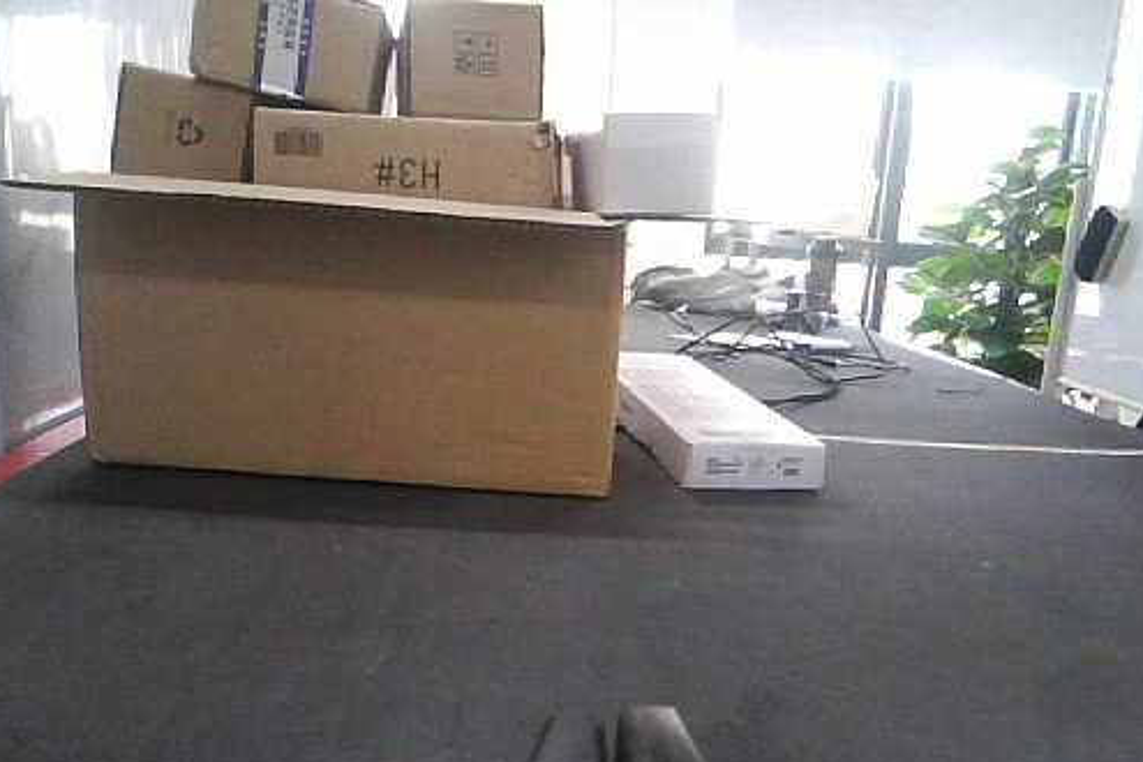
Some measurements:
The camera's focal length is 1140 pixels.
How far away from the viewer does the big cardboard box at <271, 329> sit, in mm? Depth: 945 mm.
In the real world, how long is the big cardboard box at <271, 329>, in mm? I'd guess 441 mm.
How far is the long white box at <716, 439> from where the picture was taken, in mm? That's 1073 mm.
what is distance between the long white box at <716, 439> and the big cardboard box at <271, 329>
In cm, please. roughly 41.0 cm
